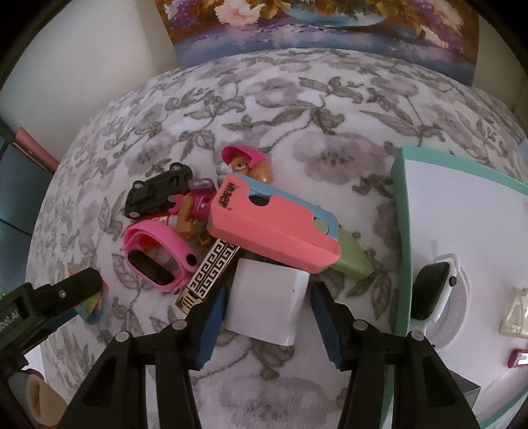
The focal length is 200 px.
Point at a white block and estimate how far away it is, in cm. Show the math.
Position in the image: (266, 297)
Opposite edges: (230, 293), (300, 309)
Size in the image = sqrt((300 - 230)^2 + (309 - 293)^2) = 72 px
Real size: about 4.0 cm
Depth = focal length * real size / size in the image = 200 * 4.0 / 72 = 11.1 cm
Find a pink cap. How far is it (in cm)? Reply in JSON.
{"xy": [230, 152], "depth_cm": 13.3}
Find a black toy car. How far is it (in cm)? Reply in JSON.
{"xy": [151, 197], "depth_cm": 14.9}
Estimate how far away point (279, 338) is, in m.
0.098
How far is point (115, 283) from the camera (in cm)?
15.8
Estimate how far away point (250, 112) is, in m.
0.188
